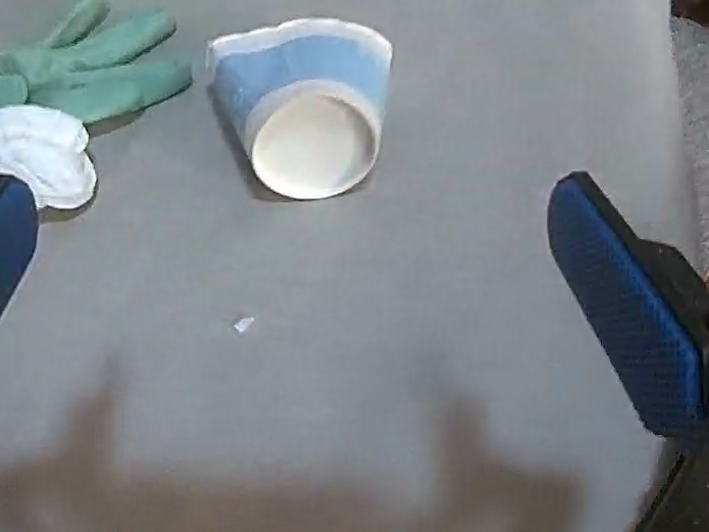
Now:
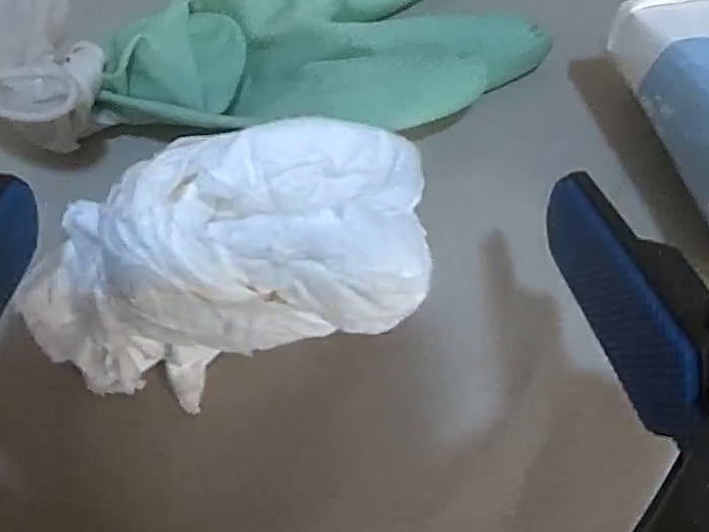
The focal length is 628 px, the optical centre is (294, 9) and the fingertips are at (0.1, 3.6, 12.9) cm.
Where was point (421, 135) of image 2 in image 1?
[108, 125]
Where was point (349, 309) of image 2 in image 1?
[39, 190]
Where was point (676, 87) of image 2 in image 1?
[221, 81]
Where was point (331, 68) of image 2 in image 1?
[64, 94]
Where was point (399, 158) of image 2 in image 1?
[63, 120]
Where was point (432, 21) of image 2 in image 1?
[121, 67]
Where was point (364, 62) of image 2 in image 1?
[80, 89]
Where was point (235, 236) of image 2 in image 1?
out of view
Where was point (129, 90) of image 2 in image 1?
out of view
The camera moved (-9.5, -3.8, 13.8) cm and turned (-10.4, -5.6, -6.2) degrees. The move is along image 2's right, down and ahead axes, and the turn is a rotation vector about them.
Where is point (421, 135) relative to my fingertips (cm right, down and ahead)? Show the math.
In image 1: (108, 125)
Lens distortion: too large to triangulate
Depth ≈ 16.2 cm
Right of the camera = (x − centre x) × depth / focal length = (421 − 294) × 16.2 / 628 = 3.3 cm
Down from the camera = (y − centre y) × depth / focal length = (135 − 9) × 16.2 / 628 = 3.3 cm
From the fingertips = (right, down, depth) − fingertips = (3.3, 3.3, 16.2) − (0.1, 3.6, 12.9) = (3.2, -0.3, 3.3) cm
Between the fingers? no
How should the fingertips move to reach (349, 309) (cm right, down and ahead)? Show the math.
In image 1: (39, 190)
Lens distortion: noticeable, but triangulation still works here
Corrected for the turn = (39, 190) rotated by (10.4, 5.6, 6.2) degrees = (104, 44)
Disparity in y = 44 − 309 = -265 px
Pixels from centre = 44 − 9 = 35 px
Depth = (focal length × move down − pixels from centre × move ahead) / disparity = (628 × (-3.8) − 35 × 13.8) / (-265) = (-2386.4 − 483) / (-265) = -2869.4 / (-265) = 10.8 cm
Right of the camera ≈ 1.0 cm
Down from the camera ≈ 5.6 cm
From the fingertips = (right, down, depth) − fingertips = (1.0, 5.6, 10.8) − (0.1, 3.6, 12.9) = (0.9, 2.0, -2.1) cm
Between the fingers? maybe
